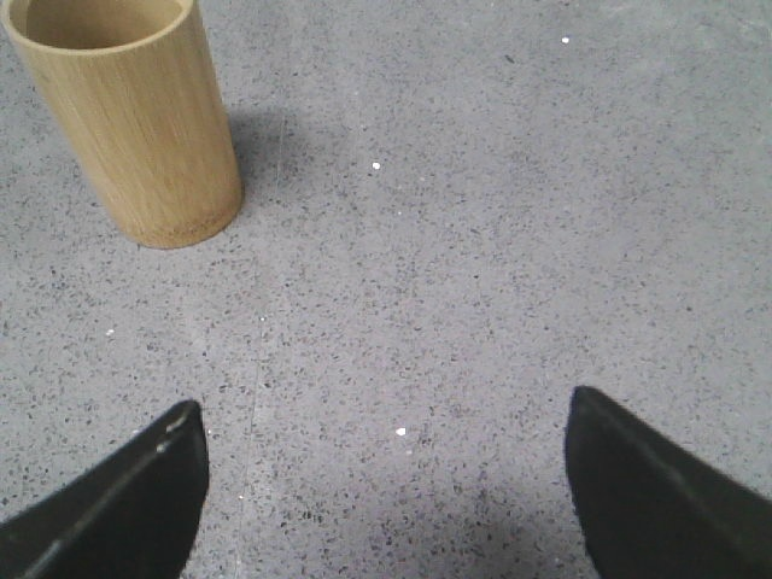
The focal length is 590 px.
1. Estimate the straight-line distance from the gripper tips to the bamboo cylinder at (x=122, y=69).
Distance is 7.8 inches.
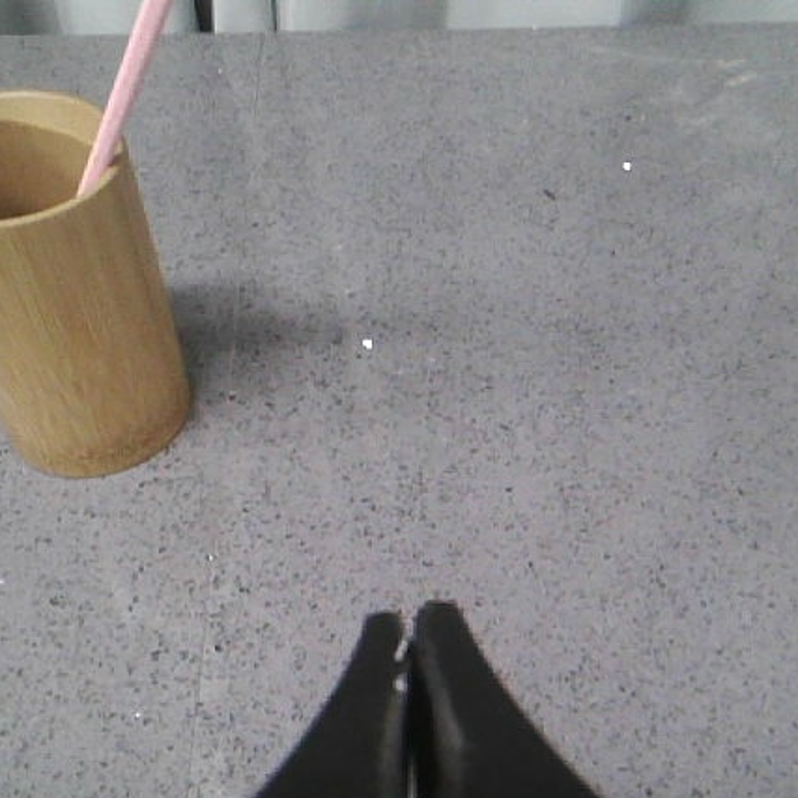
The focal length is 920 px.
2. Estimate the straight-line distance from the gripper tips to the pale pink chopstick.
Distance is 9.0 inches.
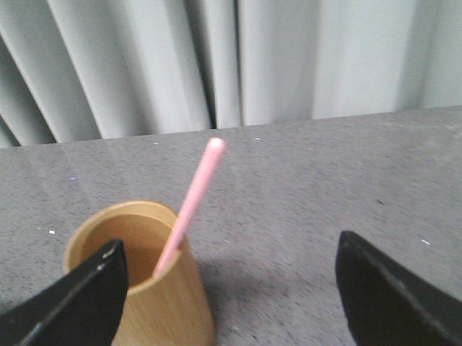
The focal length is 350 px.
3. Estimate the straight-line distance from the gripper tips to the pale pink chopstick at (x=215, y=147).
Distance is 2.8 inches.
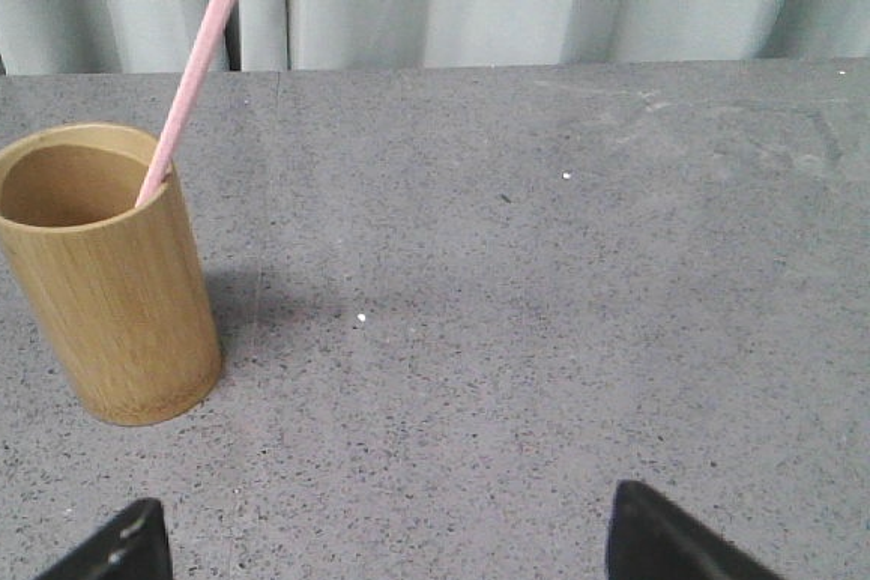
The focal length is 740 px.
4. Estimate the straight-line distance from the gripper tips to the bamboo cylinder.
Distance is 9.1 inches.
